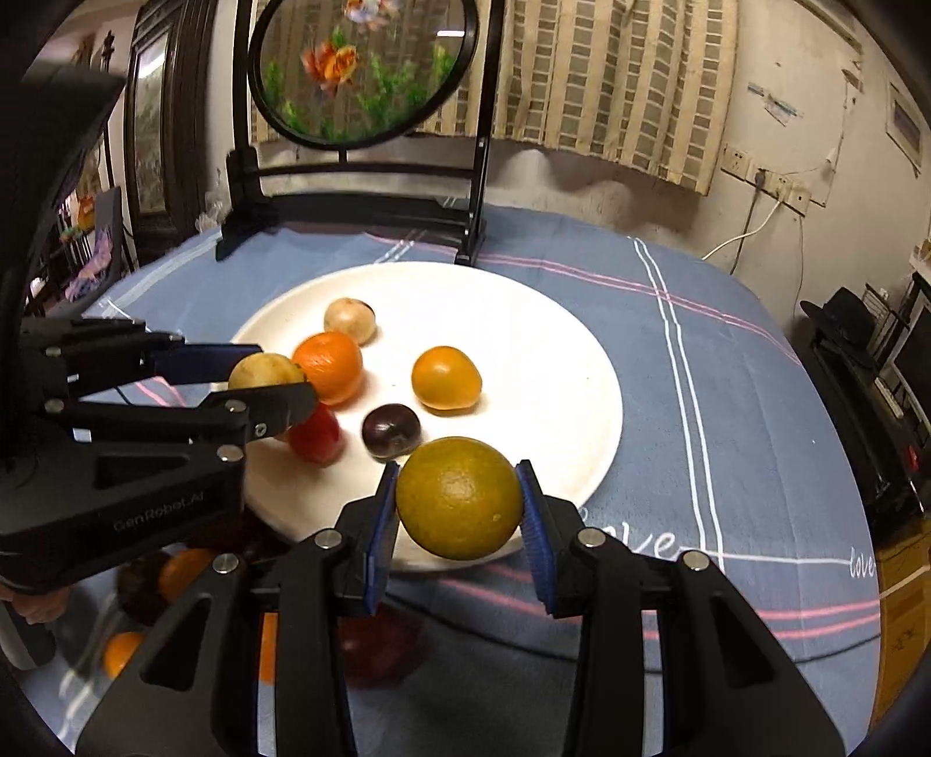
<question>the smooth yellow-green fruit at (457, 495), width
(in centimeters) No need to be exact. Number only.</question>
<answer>4</answer>
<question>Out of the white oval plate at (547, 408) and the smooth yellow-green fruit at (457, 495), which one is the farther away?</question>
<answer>white oval plate</answer>
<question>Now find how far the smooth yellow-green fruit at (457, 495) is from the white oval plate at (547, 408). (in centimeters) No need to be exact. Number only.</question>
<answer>14</answer>
